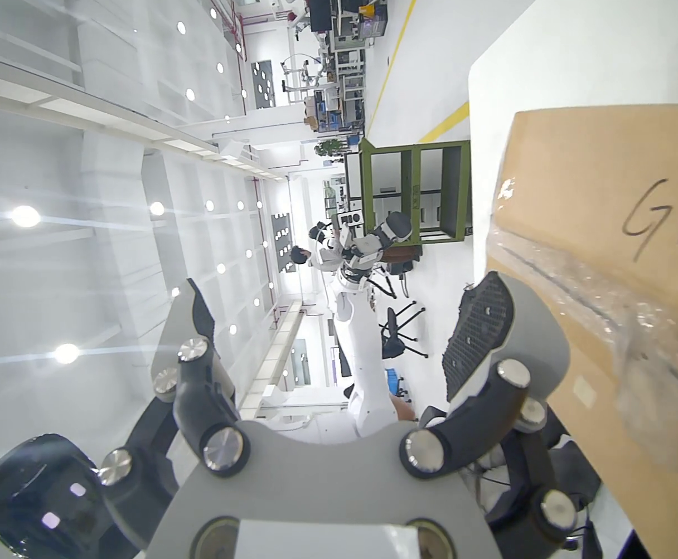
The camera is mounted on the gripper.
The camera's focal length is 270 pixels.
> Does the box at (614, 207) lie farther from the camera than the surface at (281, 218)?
No.
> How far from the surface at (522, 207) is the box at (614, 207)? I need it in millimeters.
Approx. 82 millimeters.
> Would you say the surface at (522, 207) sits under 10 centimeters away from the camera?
No.
